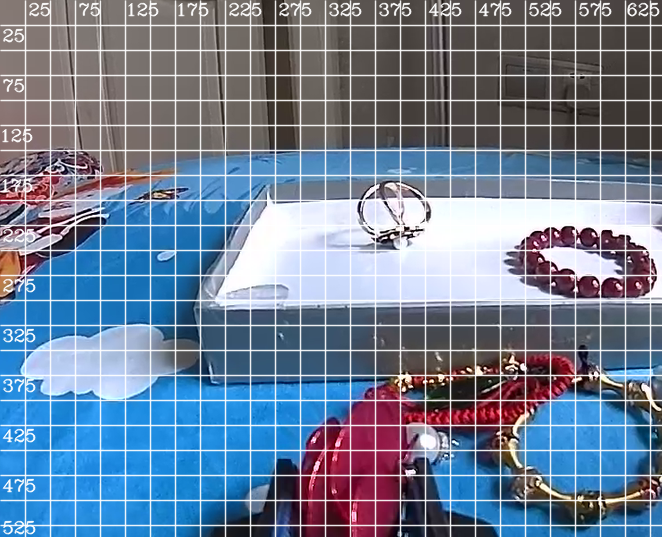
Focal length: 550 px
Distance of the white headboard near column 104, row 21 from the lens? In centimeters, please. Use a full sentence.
From the viewpoint of this photo, the white headboard near column 104, row 21 is 91.1 centimetres away.
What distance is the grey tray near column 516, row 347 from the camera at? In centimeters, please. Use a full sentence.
From the lens, the grey tray near column 516, row 347 is about 19.5 centimetres away.
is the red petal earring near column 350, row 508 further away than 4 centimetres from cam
Yes.
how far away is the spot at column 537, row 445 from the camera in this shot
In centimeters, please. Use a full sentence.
The image puts the spot at column 537, row 445 at a depth of 16.5 centimetres.
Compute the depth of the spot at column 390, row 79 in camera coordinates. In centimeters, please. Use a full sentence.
In this image, the depth of the spot at column 390, row 79 is roughly 89.7 centimetres.
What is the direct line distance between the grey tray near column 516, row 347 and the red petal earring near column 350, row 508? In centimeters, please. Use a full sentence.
The estimated distance from the red petal earring near column 350, row 508 to the grey tray near column 516, row 347 is 12.3 centimetres.
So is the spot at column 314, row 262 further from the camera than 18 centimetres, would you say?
Yes.
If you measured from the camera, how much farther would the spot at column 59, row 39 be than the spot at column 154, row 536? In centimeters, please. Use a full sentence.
Relative to the camera, the spot at column 59, row 39 is deeper than the spot at column 154, row 536 by 80.1 centimetres.
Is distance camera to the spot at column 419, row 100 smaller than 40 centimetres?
No.
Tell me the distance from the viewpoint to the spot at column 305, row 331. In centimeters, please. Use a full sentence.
As far as I can tell, the spot at column 305, row 331 is 19.5 centimetres from the camera.
